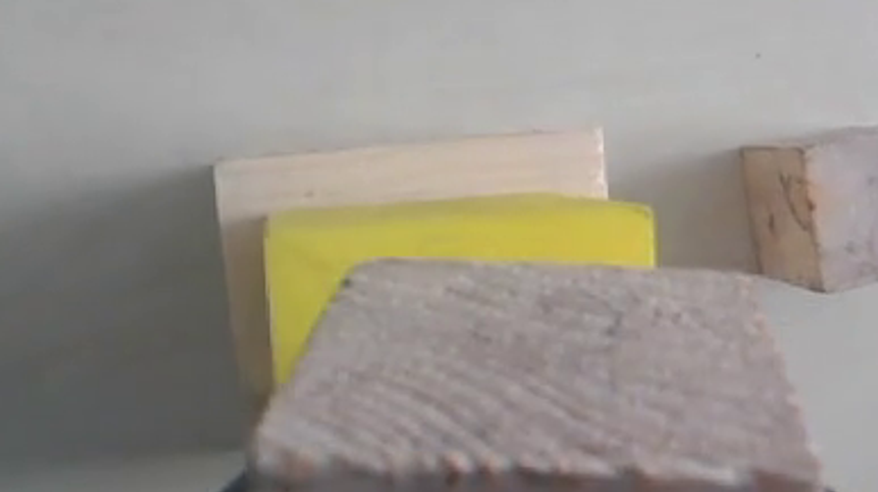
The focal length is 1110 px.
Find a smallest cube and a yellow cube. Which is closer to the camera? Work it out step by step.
Smallest cube: pixel (845, 202), depth ≈ 28.9 cm
Yellow cube: pixel (311, 243), depth ≈ 16.3 cm
Compare the depths: 16.3 < 28.9
Answer: yellow cube
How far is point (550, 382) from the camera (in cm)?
9.5
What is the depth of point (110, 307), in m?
0.290
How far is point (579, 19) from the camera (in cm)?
31.0
